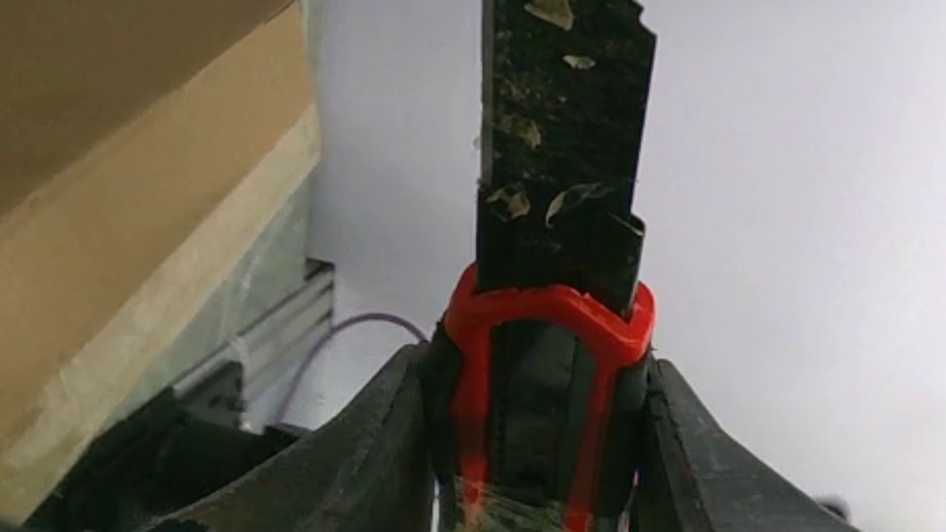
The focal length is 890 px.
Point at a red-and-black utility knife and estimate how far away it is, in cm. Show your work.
Position in the image: (538, 353)
Edge pixels: (451, 297), (651, 323)
Apparent size = sqrt((651 - 451)**2 + (323 - 297)**2) = 202 px
Physical size ~ 2.8 cm
Depth = focal length * physical size / apparent size = 890 * 2.8 / 202 = 12.3 cm
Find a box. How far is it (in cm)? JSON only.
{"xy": [17, 116], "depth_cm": 19.7}
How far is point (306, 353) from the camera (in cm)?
83.1
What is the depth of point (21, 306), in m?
0.175
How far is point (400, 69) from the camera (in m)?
0.789
